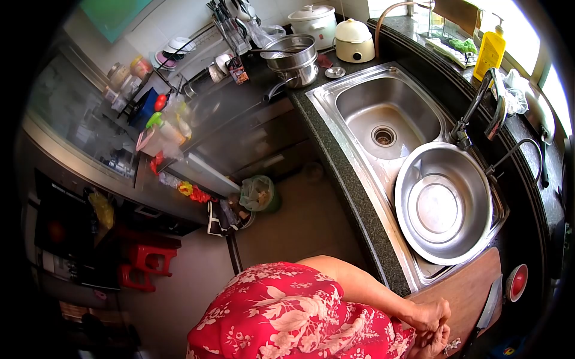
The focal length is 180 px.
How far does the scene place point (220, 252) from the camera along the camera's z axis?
1.39 meters

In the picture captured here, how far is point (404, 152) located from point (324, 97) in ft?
1.30

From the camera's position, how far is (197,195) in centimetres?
116.2

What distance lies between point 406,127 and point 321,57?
1.603 feet

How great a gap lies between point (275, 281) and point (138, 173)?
1.01 m

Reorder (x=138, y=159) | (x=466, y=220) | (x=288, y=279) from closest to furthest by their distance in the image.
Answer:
(x=288, y=279) → (x=466, y=220) → (x=138, y=159)

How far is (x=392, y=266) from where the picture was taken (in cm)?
37.4

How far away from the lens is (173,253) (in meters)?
1.51

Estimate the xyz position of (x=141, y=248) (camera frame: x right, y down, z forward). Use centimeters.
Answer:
(-147.7, 64.0, 118.6)

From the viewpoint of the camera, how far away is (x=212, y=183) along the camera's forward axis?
1.36m

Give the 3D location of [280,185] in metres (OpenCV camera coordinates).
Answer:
(-0.119, 0.030, 1.388)

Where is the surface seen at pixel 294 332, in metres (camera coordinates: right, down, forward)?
(-0.002, 0.104, 0.094)

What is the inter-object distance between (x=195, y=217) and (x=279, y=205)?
619 mm

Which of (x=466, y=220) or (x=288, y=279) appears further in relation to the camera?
(x=466, y=220)

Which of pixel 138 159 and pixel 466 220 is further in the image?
pixel 138 159

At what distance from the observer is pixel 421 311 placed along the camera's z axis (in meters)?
0.20

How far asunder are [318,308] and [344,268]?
0.18 m

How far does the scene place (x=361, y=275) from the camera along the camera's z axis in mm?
279

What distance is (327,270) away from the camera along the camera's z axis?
0.855 feet

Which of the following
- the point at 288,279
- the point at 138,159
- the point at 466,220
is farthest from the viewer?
the point at 138,159

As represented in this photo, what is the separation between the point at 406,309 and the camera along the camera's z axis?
0.22 m

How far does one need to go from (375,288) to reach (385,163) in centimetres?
35.1
